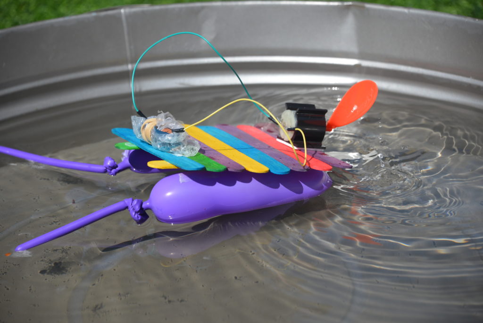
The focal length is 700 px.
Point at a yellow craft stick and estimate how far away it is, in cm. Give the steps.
Pixel: (227, 149)
Endpoints: (184, 125), (267, 172)
Apparent size = sqrt((267 - 184)^2 + (172 - 125)^2) = 95 px
Actual size ≈ 8.7 cm
Depth = focal length * actual size / apparent size = 700 * 8.7 / 95 = 64.1 cm
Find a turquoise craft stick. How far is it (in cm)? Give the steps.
Pixel: (157, 153)
Endpoints: (112, 129), (204, 169)
Apparent size = sqrt((204 - 112)^2 + (169 - 129)^2) = 100 px
Actual size ≈ 8.7 cm
Depth = focal length * actual size / apparent size = 700 * 8.7 / 100 = 60.9 cm
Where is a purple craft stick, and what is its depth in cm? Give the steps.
Pixel: (262, 147)
Endpoints: (219, 124), (304, 169)
Apparent size = sqrt((304 - 219)^2 + (169 - 124)^2) = 96 px
Actual size ≈ 9.2 cm
Depth = focal length * actual size / apparent size = 700 * 9.2 / 96 = 67.1 cm
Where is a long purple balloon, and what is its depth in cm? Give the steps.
Pixel: (206, 199)
Endpoints: (15, 249), (327, 177)
Apparent size = sqrt((327 - 15)^2 + (249 - 177)^2) = 320 px
Actual size ≈ 28.3 cm
Depth = focal length * actual size / apparent size = 700 * 28.3 / 320 = 61.9 cm
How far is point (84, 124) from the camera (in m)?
0.83
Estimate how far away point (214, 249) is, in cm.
62.2
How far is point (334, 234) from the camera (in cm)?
63.6
